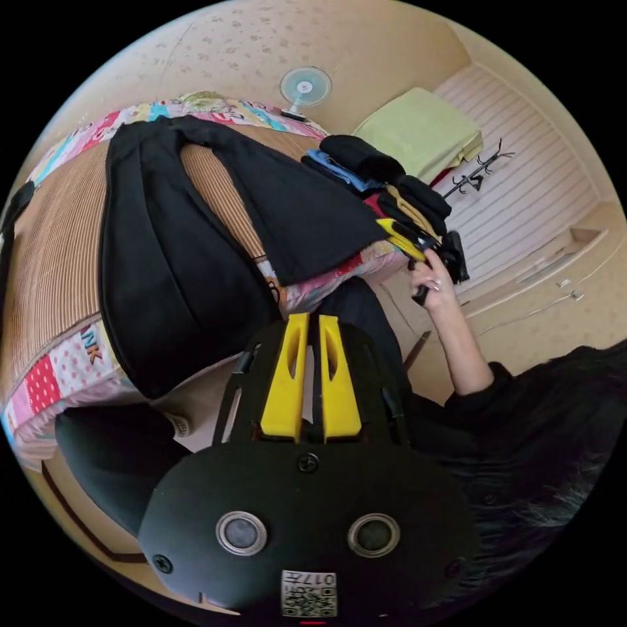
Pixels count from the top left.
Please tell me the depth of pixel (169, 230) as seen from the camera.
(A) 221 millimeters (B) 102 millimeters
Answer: A
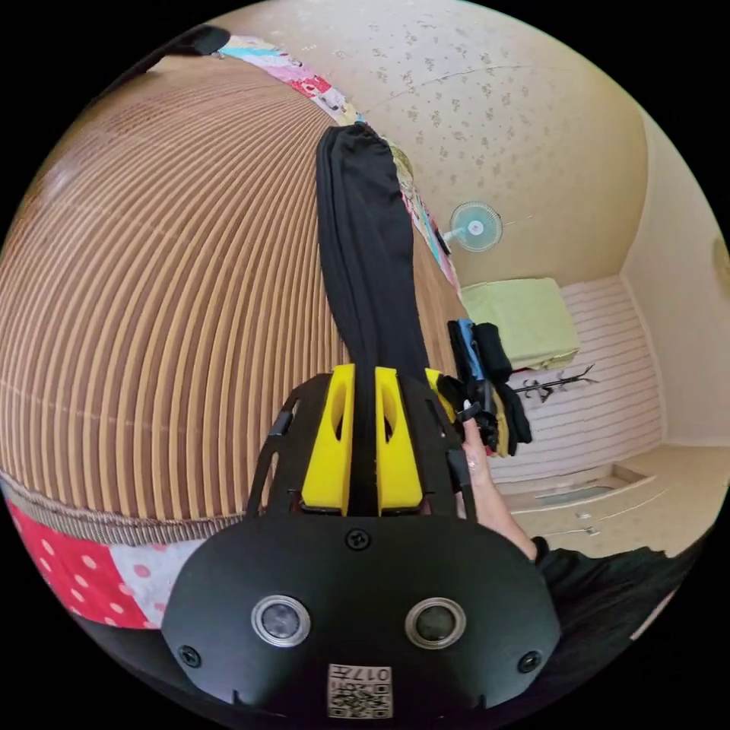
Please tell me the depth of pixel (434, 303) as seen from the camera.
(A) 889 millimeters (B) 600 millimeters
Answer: B
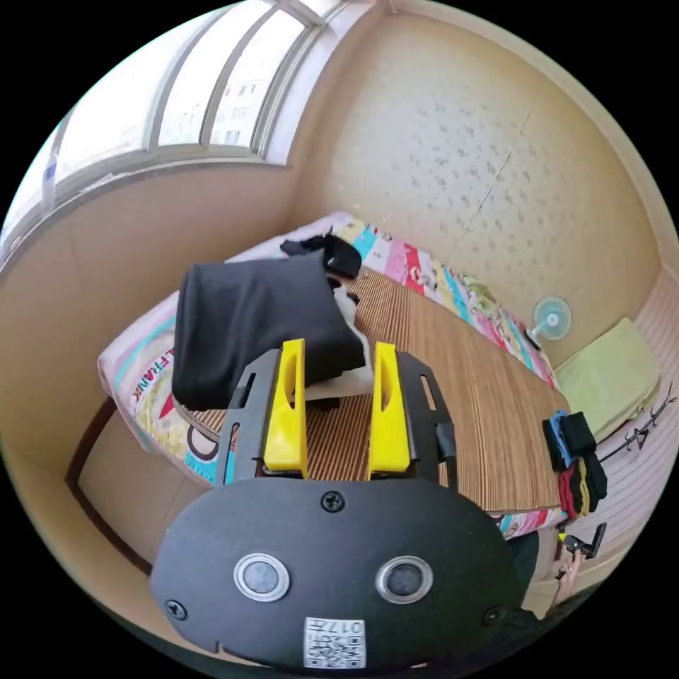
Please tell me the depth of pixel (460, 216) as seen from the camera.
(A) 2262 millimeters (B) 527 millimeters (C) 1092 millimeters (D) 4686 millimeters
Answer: C
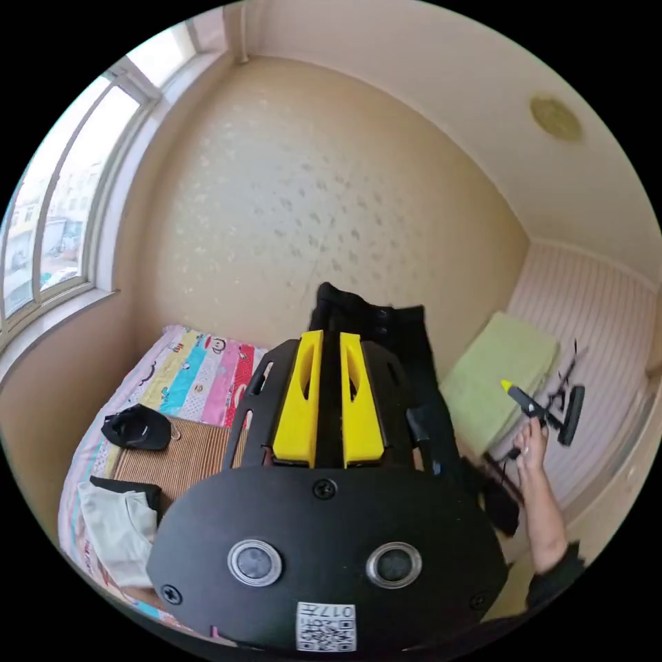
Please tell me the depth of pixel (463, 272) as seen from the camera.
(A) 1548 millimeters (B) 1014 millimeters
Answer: A
